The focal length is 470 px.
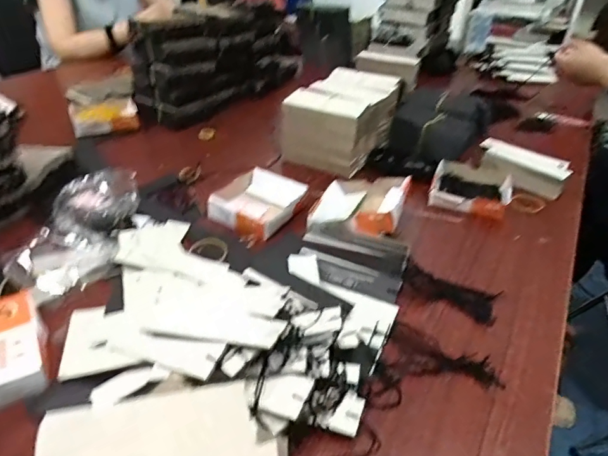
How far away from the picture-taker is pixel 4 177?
58.9 centimetres

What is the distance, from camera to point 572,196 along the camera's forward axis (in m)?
0.738

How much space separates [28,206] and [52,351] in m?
0.289

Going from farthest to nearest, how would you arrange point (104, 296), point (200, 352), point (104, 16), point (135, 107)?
point (104, 16)
point (135, 107)
point (104, 296)
point (200, 352)

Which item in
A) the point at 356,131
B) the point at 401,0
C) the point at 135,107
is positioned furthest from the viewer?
the point at 401,0

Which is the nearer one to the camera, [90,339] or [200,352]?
[200,352]

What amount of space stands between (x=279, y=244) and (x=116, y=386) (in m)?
0.276

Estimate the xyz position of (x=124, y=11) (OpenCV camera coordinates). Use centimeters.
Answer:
(-58.3, -70.2, 152.2)

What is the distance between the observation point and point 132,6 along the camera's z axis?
154.7cm

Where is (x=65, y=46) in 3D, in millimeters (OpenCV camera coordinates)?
(-636, -484, 1252)

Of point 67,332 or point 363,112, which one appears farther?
point 363,112

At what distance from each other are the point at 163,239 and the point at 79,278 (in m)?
0.108

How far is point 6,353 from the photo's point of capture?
16.23 inches

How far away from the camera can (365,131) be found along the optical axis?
77.1 centimetres

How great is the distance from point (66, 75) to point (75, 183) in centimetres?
88.6

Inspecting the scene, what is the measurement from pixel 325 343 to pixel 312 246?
7.36 inches

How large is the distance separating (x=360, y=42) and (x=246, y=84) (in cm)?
53.2

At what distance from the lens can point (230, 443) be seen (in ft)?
0.943

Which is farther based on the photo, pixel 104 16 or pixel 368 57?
pixel 104 16

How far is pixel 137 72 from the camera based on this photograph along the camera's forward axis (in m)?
0.922

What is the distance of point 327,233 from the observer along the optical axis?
58.8 centimetres

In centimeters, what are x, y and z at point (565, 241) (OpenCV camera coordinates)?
(35.8, 1.9, 64.1)

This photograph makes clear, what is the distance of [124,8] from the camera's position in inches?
59.84
